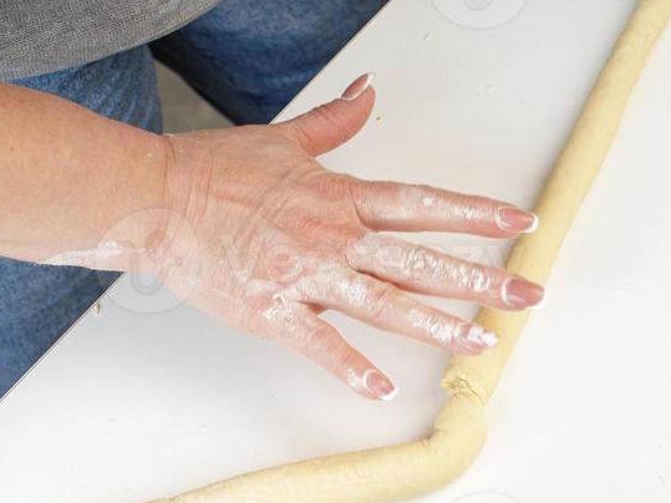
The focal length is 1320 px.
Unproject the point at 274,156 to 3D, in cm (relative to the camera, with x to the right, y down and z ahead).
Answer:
(-4, -6, 91)

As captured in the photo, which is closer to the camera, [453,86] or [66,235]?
[66,235]

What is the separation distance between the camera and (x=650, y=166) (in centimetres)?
97

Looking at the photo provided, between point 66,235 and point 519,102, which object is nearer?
point 66,235

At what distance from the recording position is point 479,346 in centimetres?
85

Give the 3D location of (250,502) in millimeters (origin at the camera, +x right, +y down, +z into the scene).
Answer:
(-52, 158, 846)

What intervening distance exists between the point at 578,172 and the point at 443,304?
14cm

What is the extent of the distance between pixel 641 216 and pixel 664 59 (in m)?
0.15

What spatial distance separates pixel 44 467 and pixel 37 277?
0.24 meters

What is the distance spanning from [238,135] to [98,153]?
10cm

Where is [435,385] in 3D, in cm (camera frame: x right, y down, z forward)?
(7, 9, 91)

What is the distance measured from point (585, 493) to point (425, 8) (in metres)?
0.43

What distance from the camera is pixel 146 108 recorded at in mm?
1193

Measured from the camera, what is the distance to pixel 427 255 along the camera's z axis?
2.86 feet

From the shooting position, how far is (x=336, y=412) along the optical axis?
92 centimetres

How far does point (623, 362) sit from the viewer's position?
888 mm

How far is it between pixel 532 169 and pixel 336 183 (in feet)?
0.54

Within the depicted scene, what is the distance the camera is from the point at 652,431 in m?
0.86

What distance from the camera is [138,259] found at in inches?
35.2

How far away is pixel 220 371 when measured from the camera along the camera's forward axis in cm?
95
